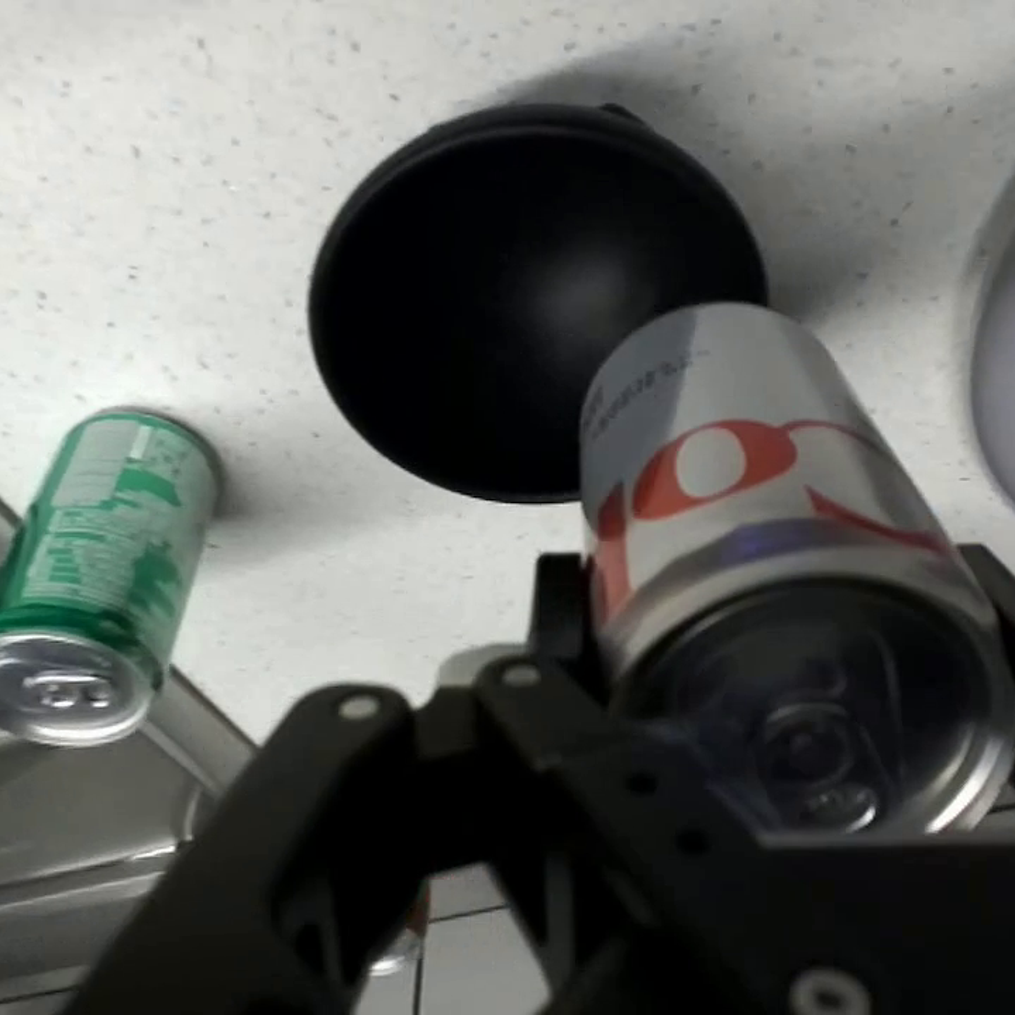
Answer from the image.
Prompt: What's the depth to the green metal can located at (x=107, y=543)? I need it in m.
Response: 0.315 m from the camera.

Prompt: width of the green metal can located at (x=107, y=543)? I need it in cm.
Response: About 5.5 cm, judging by the image.

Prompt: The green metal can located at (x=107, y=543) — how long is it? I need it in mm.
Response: 114 mm, roughly.

